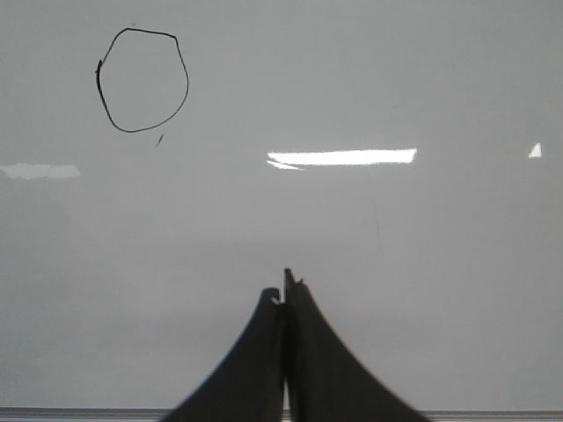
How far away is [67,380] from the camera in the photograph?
36.6cm

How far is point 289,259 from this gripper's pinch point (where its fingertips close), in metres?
0.233

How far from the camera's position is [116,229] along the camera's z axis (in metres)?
0.364

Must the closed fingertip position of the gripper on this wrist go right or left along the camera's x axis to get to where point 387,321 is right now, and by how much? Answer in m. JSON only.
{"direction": "right", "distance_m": 0.083}

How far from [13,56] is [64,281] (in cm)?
19.8

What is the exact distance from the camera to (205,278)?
0.355 meters

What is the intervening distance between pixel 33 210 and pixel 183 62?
0.179 m

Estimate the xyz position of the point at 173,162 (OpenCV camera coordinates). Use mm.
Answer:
(-87, -32, 361)

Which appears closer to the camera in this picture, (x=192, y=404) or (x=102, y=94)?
(x=192, y=404)

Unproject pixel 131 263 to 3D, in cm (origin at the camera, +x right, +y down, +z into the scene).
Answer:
(-12.2, 5.2, 36.2)

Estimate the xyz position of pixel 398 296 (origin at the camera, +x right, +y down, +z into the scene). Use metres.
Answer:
(0.095, 0.075, 0.342)

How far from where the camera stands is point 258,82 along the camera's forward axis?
358 mm

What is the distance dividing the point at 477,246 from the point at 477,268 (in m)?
0.017

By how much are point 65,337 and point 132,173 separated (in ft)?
0.487

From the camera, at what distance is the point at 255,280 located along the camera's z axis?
35.1 cm

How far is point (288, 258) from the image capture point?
34.9 centimetres

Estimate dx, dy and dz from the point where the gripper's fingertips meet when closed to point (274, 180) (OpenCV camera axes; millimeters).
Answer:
(-6, -48, 237)

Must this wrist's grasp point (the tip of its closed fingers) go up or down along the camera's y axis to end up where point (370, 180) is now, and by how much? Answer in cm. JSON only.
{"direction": "up", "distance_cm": 4.8}

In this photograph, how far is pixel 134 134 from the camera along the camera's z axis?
36.5 cm

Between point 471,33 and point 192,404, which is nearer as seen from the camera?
point 192,404

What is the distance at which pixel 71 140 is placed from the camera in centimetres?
37.0

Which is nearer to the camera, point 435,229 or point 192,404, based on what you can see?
point 192,404

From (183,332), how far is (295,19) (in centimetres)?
27.3

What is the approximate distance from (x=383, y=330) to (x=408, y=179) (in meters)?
0.120

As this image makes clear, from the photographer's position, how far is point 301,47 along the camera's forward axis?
1.172 ft
